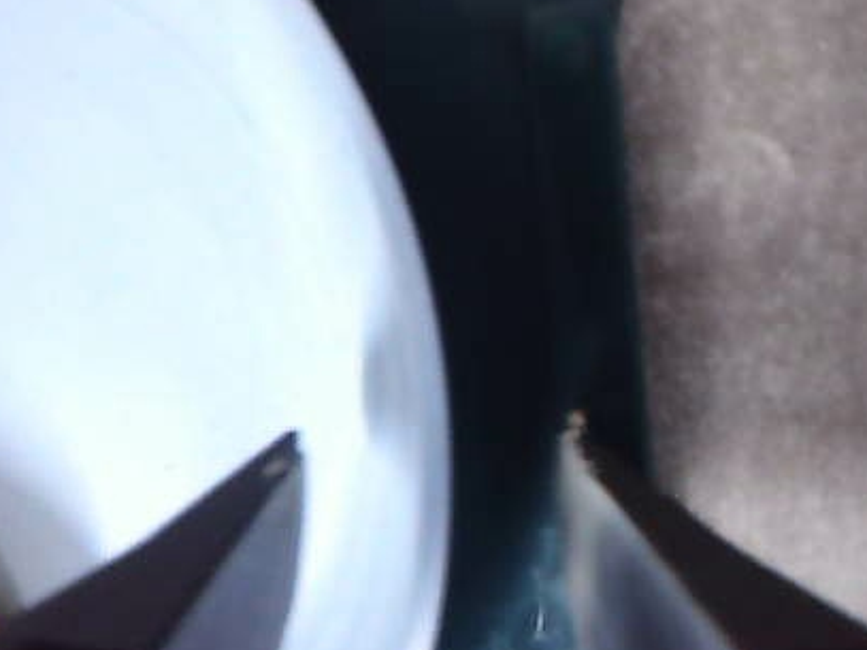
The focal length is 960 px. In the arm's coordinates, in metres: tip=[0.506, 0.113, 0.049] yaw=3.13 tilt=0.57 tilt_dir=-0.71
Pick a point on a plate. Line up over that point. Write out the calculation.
Plate: pixel (60, 188)
Where the gripper would land: (456, 493)
Offset right in the image ≈ -0.078 m
Offset up in the image ≈ 0.042 m
Image right, in the arm's axes = (cos(yaw), sin(yaw)) = (cos(3.13), sin(3.13)) = (-1.000, 0.012)
Image up, in the arm's axes = (-sin(yaw), cos(yaw)) = (-0.012, -1.000)
Move = offset right × image right + offset up × image up = -0.078 × (-1.000, 0.012) + 0.042 × (-0.012, -1.000) = (0.077, -0.043) m
Goal = tip + move = (0.506, 0.113) + (0.077, -0.043) = (0.583, 0.070) m
Distance to move = √(0.077² + (-0.043)²) = 0.088 m
Lined up before moving (within 0.02 m)? 0.088 ≥ 0.02, so no
